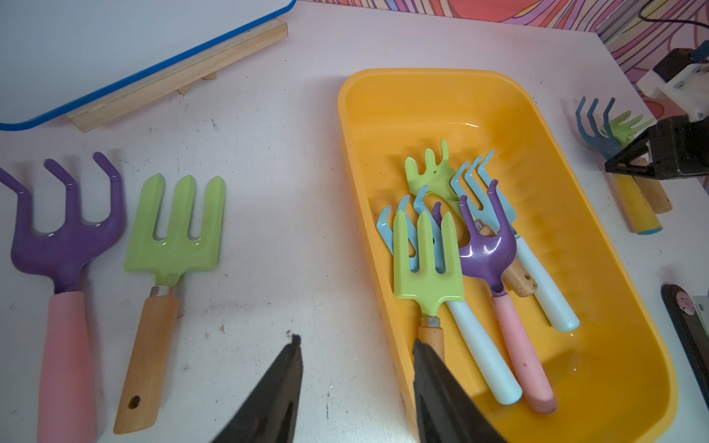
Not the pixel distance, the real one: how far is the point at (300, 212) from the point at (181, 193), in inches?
4.4 in
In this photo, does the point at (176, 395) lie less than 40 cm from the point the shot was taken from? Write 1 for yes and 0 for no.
1
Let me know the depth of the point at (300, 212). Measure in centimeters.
25.9 cm
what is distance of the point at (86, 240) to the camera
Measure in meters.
0.202 m
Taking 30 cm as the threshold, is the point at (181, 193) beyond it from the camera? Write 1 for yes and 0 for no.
0
